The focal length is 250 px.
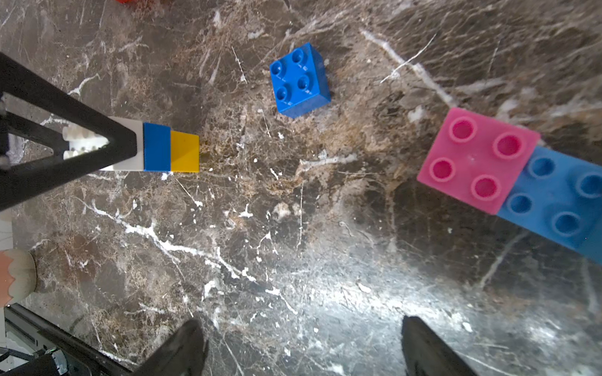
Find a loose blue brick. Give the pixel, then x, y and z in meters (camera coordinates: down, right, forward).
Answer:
(301, 80), at (-0.062, 0.000, 0.154)

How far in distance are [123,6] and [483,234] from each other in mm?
401

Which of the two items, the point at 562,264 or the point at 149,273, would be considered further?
the point at 149,273

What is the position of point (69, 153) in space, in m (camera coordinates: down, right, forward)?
(-0.022, -0.163, 0.177)

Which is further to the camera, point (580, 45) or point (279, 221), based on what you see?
point (279, 221)

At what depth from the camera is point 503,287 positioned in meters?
0.127

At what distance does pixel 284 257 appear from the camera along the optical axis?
191 mm

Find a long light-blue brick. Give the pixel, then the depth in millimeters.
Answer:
(579, 206), 99 millimeters

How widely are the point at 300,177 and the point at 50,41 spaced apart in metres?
0.476

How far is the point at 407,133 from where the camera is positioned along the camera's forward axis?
0.147 metres

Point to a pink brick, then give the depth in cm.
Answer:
(477, 158), 9.9 cm

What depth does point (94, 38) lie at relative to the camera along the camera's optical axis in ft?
1.044

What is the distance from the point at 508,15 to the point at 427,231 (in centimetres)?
10.9

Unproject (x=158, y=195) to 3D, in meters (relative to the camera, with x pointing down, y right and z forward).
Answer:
(0.007, -0.150, 0.264)

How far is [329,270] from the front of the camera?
17.3 centimetres

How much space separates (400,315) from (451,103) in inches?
4.68

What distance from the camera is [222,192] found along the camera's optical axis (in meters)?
0.220

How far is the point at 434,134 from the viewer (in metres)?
0.140

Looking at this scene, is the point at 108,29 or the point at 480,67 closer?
the point at 480,67

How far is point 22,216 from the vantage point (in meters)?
0.465
